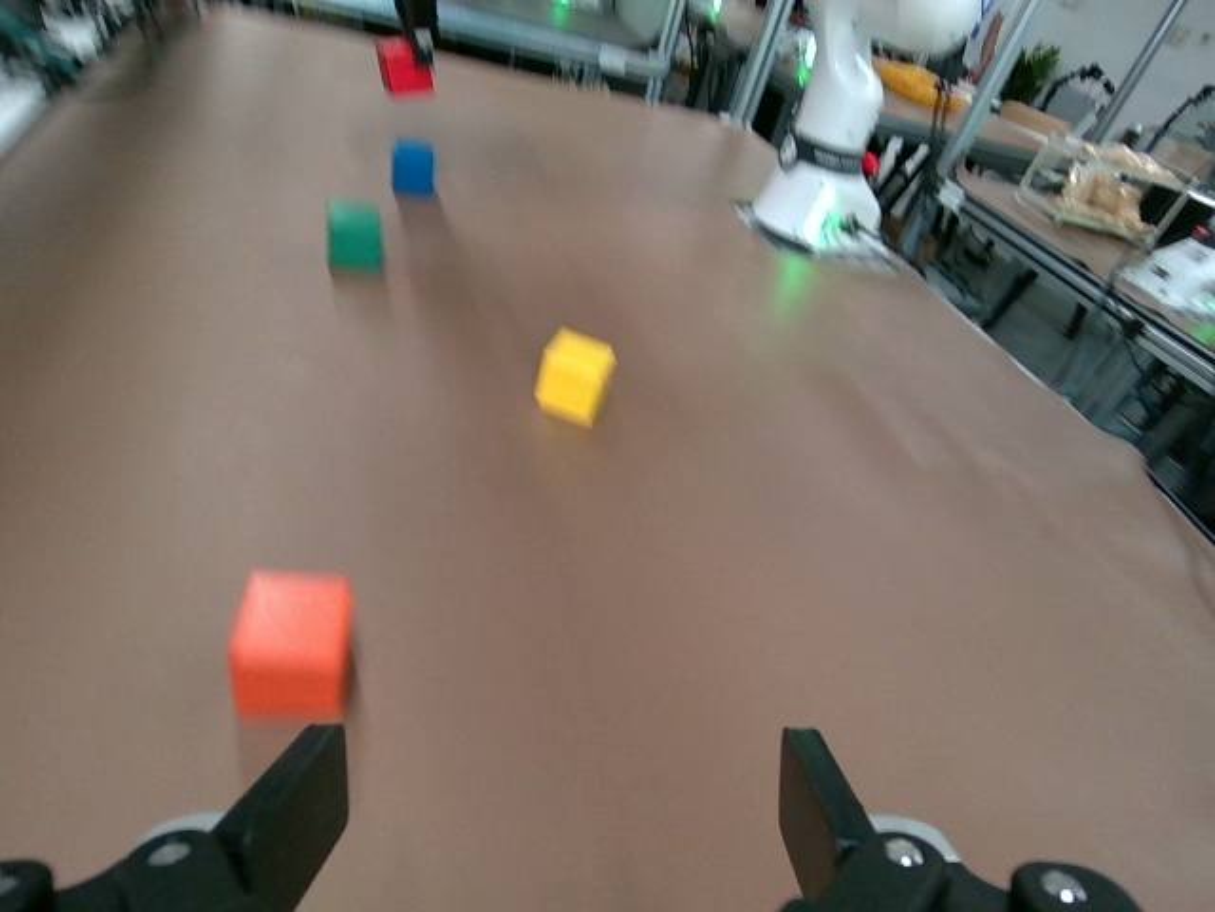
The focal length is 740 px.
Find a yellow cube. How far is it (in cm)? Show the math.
Location: (579, 361)
Opposite edges: (561, 416), (587, 337)
Apparent span = √((587 - 561)² + (416 - 337)²) = 83 px
Actual span ≈ 7.4 cm
Distance from the camera = focal length × actual span / apparent span = 740 × 7.4 / 83 = 66.0 cm
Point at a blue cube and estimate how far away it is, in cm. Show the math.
Location: (411, 156)
Opposite edges: (412, 193), (415, 140)
Apparent span = √((415 - 412)² + (193 - 140)²) = 53 px
Actual span ≈ 6.4 cm
Distance from the camera = focal length × actual span / apparent span = 740 × 6.4 / 53 = 89.4 cm
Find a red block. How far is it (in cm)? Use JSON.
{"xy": [393, 52], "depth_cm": 87.2}
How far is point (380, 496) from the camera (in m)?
0.51
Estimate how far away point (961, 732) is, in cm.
47.6
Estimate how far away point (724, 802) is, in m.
0.40
